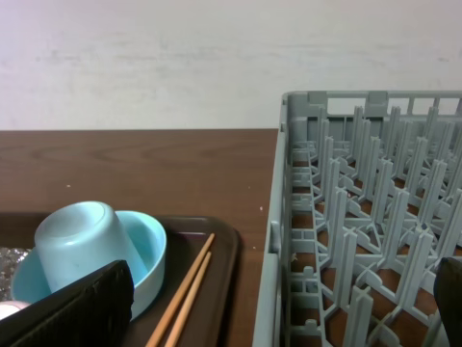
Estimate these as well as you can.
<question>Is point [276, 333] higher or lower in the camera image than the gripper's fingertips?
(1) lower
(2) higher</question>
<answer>1</answer>
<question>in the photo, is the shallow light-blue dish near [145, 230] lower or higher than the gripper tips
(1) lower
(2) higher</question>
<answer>2</answer>
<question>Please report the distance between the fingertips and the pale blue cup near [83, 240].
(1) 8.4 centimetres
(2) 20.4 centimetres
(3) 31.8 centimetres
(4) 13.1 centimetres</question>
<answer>2</answer>
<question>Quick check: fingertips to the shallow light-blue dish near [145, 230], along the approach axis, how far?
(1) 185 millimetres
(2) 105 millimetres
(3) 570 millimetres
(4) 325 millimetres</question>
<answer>1</answer>
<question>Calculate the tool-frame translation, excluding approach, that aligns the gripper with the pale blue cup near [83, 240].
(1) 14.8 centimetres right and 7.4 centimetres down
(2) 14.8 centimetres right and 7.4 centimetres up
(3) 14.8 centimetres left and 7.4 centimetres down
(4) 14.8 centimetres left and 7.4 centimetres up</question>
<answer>3</answer>
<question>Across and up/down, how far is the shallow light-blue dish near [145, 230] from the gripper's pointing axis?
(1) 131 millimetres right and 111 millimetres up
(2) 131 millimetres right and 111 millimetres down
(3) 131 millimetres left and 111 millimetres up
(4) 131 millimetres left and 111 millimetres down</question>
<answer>4</answer>
